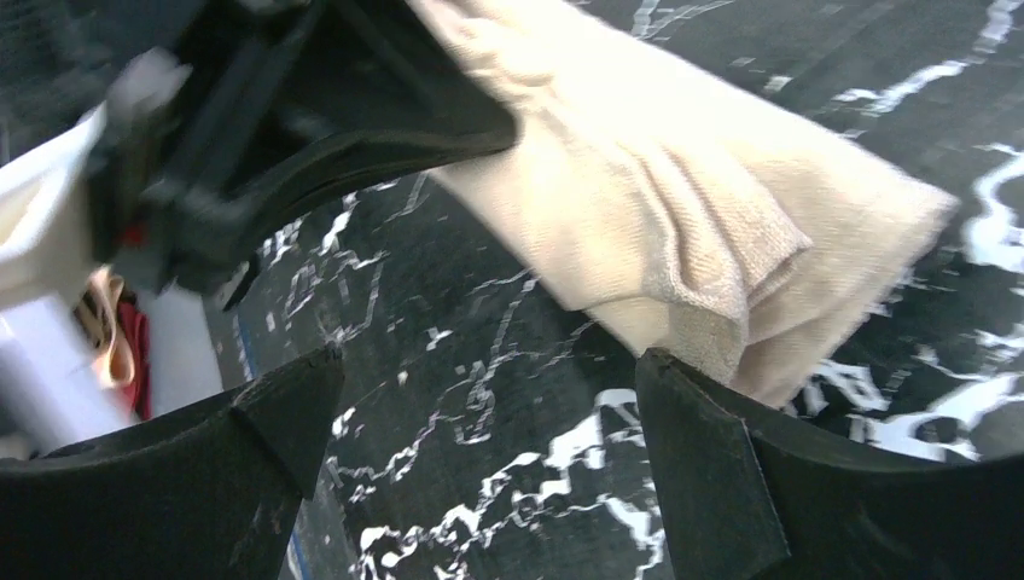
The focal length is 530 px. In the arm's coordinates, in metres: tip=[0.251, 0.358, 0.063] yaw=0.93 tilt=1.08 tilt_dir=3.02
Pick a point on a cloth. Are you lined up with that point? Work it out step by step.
Cloth: pixel (702, 220)
Where the gripper would land if it went straight down: (587, 343)
Offset right in the picture ≈ 0.054 m
Offset up in the picture ≈ 0.036 m
Picture right, in the arm's axes = (cos(yaw), sin(yaw)) = (cos(0.93), sin(0.93)) = (0.598, 0.802)
Picture up, in the arm's axes = (-sin(yaw), cos(yaw)) = (-0.802, 0.598)
Move = offset right × picture right + offset up × picture up = 0.054 × (0.598, 0.802) + 0.036 × (-0.802, 0.598) = (0.003, 0.065) m
Target = tip + move = (0.251, 0.358) + (0.003, 0.065) = (0.254, 0.423) m
Distance to move = √(0.003² + 0.065²) = 0.065 m
Lined up (within 0.02 m)? 0.065 ≥ 0.02, so no
